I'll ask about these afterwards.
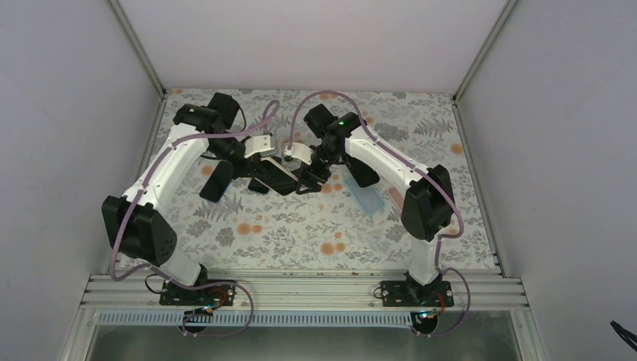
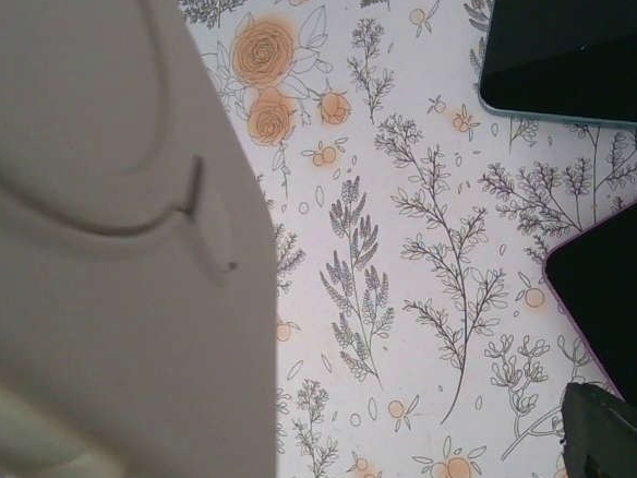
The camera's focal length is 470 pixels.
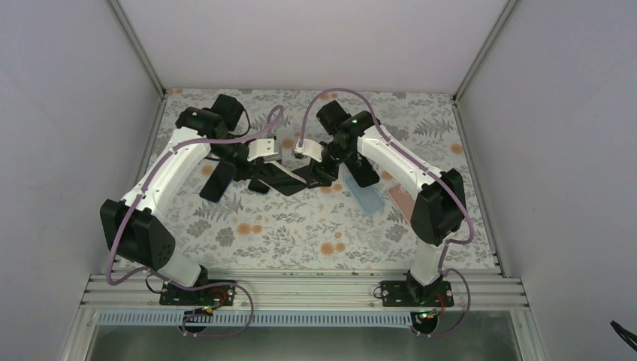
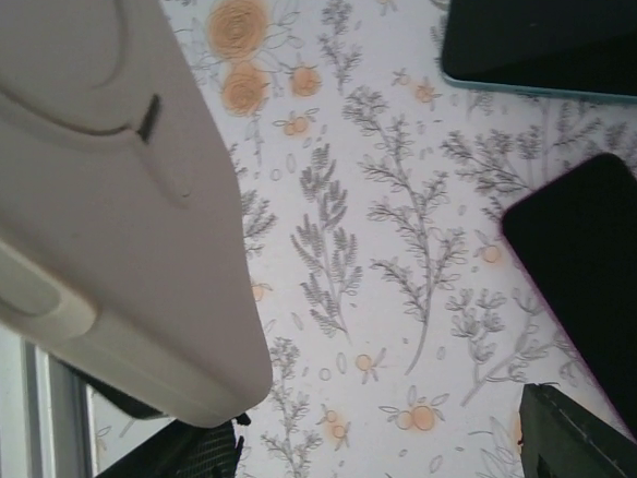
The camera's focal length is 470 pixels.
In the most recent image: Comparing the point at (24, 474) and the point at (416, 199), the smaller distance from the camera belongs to the point at (416, 199).
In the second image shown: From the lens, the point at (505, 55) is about 22.2cm away.
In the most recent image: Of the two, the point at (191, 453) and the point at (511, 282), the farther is the point at (511, 282).
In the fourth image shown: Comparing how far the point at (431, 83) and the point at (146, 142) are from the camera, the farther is the point at (431, 83).
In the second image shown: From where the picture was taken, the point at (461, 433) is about 22.2cm away.
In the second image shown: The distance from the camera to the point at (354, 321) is 24.6cm.
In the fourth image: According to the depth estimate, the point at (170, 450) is 7.2cm from the camera.
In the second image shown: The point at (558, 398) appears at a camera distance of 20.8cm.
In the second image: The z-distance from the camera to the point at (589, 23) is 21.0cm.
